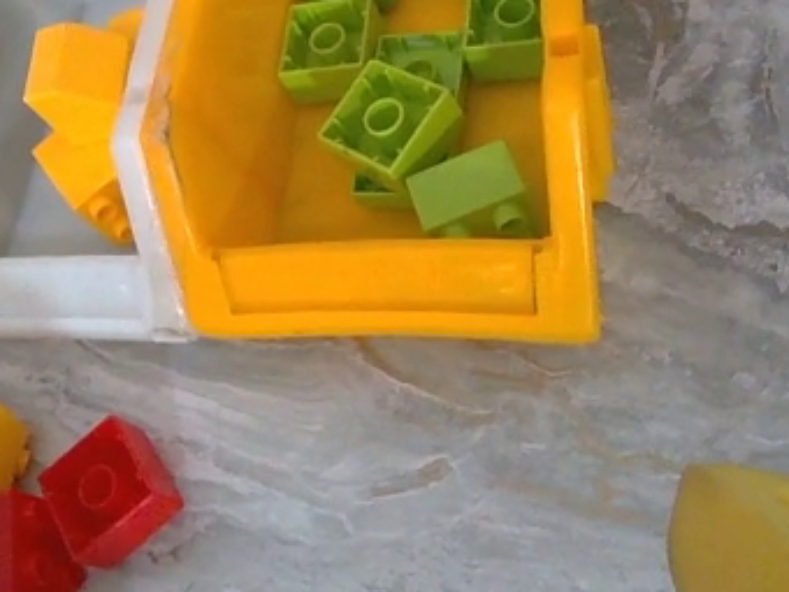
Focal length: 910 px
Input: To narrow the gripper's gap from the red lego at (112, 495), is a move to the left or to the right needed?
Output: left
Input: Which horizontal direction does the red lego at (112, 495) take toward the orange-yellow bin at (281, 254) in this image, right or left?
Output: right
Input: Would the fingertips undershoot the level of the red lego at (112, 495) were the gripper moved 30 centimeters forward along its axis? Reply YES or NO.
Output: NO
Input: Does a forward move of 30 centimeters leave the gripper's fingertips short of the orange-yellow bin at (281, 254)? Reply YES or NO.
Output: NO
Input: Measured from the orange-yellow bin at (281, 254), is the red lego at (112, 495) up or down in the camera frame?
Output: down
